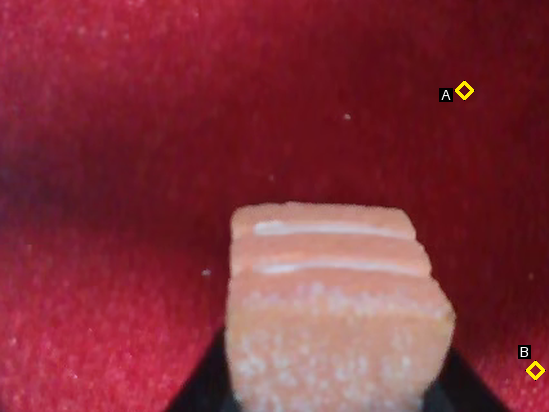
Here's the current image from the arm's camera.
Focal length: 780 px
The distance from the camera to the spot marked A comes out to 11.7 centimeters.
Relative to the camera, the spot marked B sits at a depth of 13.5 centimeters.
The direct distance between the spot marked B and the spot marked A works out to 5.2 centimeters.
